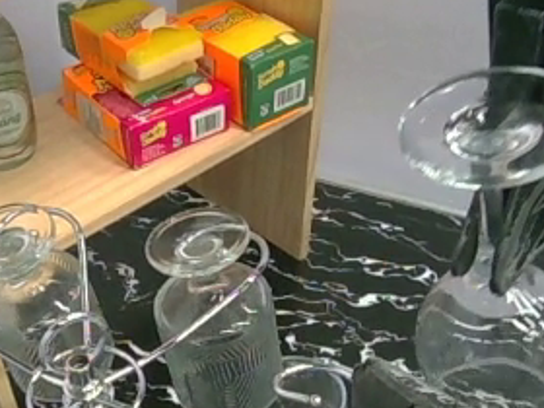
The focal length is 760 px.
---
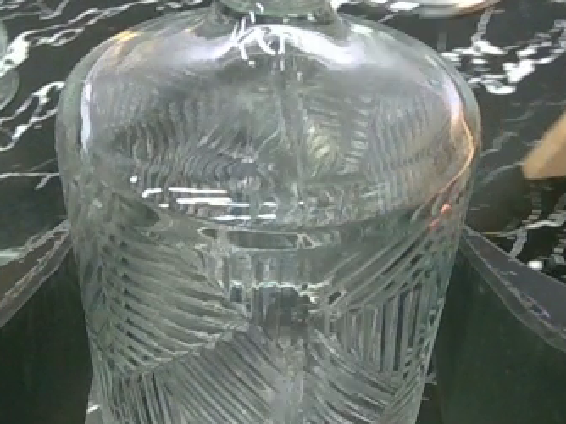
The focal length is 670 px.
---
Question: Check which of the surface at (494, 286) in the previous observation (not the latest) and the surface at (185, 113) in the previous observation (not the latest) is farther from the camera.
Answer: The surface at (185, 113) in the previous observation (not the latest) is deeper.

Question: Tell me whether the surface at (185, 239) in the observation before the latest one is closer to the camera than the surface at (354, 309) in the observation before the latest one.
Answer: yep

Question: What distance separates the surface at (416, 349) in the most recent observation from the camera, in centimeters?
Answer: Roughly 11.4 centimetres.

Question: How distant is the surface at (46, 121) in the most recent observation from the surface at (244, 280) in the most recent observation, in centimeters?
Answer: Roughly 43.7 centimetres in a straight line.

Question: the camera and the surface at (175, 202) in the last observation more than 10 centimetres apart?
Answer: nope

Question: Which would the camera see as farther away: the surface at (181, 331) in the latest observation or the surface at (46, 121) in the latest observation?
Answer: the surface at (46, 121) in the latest observation

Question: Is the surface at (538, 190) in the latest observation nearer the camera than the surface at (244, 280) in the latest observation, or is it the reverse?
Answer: Pretty sure it's the surface at (244, 280) in the latest observation.

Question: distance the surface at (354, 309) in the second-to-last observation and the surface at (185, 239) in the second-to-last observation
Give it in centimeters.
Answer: Just about 45.5 centimetres.

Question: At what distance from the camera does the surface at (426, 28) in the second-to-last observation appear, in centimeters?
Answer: Estimated at 90.1 centimetres.

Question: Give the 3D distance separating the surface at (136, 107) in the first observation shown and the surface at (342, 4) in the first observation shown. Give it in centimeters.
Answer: Estimated: 35.6 centimetres.

